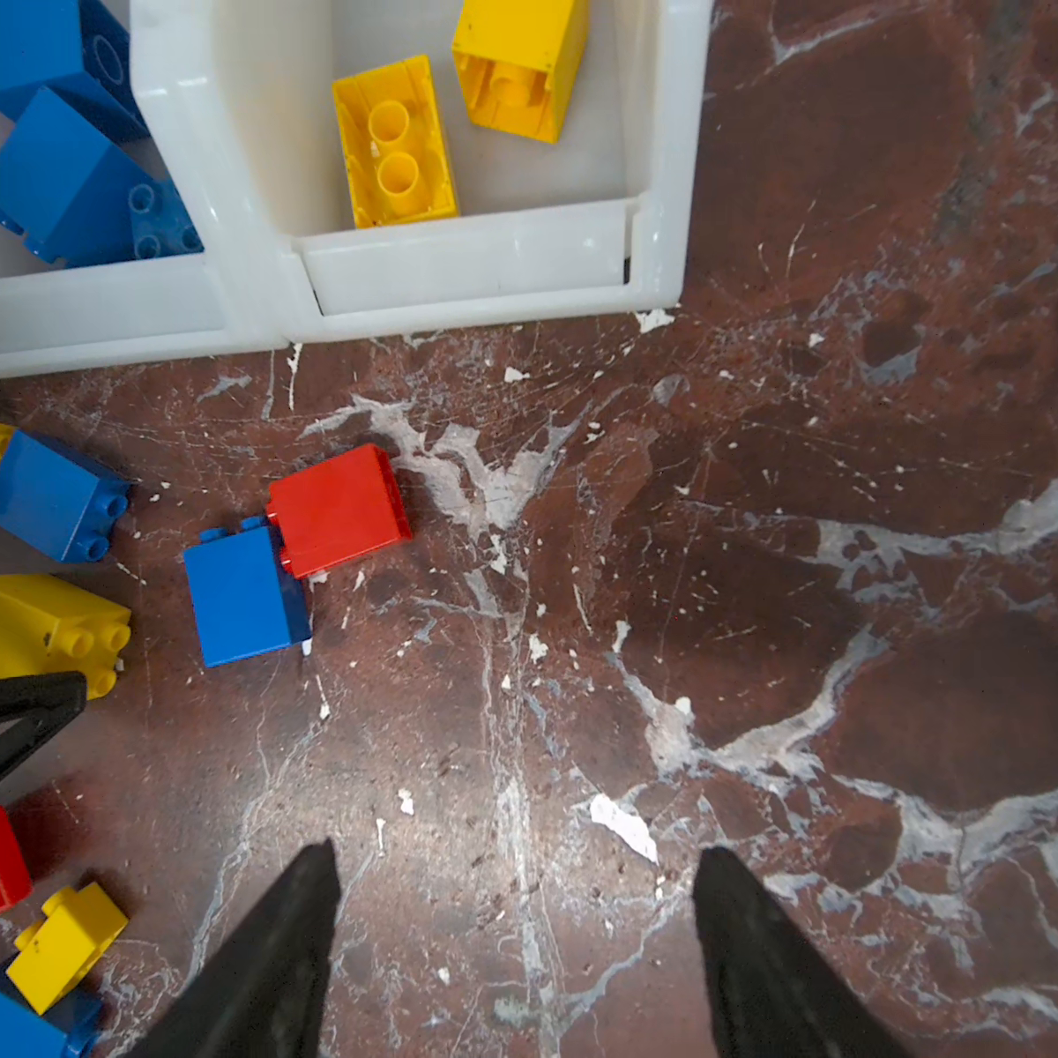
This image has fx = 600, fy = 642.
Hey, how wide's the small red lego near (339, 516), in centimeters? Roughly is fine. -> I'd put it at 4 centimeters.
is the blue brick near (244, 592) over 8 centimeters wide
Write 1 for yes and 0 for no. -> 0
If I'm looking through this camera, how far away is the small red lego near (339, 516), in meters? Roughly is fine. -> 0.20 meters from the camera.
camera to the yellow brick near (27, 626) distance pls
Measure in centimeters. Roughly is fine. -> 19 centimeters, roughly.
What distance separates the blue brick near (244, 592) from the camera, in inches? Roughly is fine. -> Its depth is about 8 inches.
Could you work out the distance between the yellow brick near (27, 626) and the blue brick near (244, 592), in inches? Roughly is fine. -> I'd say 3 inches.
